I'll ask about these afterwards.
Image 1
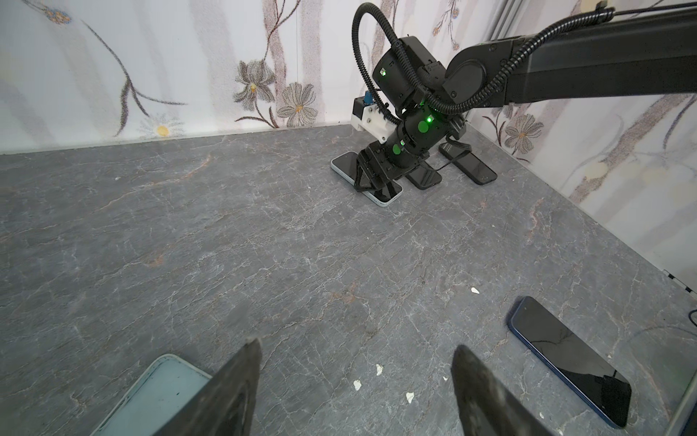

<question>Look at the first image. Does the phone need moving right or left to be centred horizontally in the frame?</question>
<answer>left</answer>
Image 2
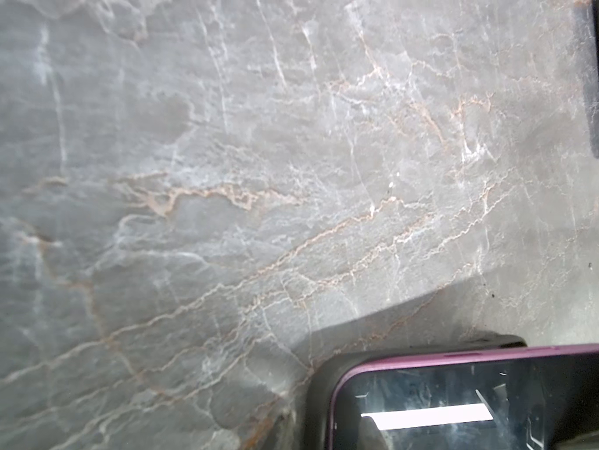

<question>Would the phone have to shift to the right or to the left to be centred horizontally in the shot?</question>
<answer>left</answer>
